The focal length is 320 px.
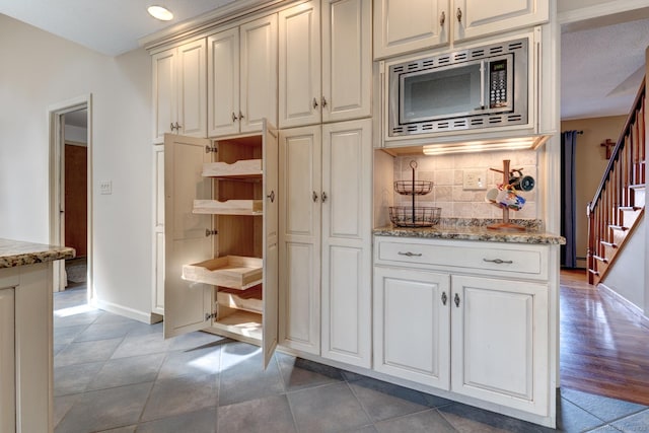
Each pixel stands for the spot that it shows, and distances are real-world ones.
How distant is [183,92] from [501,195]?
243 centimetres

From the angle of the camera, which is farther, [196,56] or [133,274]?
[133,274]

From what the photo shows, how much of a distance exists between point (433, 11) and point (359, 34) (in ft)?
1.37

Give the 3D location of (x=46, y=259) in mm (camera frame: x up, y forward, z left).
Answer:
(-132, 979, 865)

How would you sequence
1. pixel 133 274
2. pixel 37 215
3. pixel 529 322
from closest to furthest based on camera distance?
pixel 529 322 → pixel 133 274 → pixel 37 215

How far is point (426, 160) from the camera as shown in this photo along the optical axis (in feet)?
6.98

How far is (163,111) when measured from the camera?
2648 mm

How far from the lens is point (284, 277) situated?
2.12m

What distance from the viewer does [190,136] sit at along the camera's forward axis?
8.00 ft

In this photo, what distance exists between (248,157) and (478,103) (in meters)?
1.83

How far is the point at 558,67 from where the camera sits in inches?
62.2

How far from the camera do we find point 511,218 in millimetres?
1891

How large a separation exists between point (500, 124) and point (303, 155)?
1.12 meters

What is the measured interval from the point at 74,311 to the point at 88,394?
178 centimetres

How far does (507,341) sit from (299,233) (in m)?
1.28

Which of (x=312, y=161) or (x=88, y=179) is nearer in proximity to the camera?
(x=312, y=161)

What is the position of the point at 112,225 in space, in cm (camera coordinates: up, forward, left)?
(-9, 307, 207)

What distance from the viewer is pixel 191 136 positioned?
2455 millimetres

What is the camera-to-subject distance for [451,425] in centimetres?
154

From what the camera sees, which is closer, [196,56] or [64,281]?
[196,56]

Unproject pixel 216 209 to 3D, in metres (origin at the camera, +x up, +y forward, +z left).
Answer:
(0.05, 2.19, 0.75)

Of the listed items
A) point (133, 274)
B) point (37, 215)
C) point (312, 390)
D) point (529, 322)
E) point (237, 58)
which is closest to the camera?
point (529, 322)

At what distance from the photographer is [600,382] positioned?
6.18 feet
